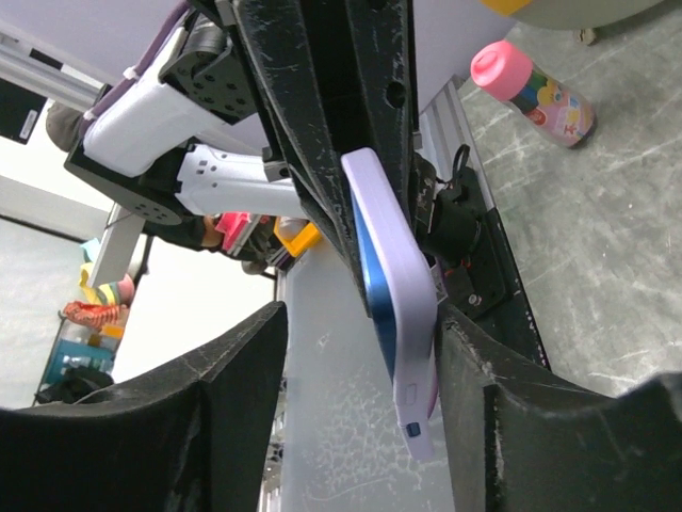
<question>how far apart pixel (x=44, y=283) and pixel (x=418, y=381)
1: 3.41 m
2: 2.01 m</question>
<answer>1</answer>
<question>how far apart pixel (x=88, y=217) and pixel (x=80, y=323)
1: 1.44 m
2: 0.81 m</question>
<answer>2</answer>
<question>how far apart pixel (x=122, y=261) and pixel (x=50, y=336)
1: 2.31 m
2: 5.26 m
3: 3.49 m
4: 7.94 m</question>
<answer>1</answer>
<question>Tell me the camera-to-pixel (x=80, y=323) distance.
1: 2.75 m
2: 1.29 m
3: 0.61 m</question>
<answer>1</answer>
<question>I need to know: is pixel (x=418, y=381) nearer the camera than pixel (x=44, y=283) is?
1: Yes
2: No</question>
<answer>1</answer>
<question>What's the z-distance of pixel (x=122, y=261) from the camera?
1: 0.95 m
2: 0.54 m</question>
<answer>1</answer>
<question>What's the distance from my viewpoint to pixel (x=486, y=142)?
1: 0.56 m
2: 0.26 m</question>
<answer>1</answer>
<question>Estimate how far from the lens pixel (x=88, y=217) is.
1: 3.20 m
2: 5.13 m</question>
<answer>1</answer>
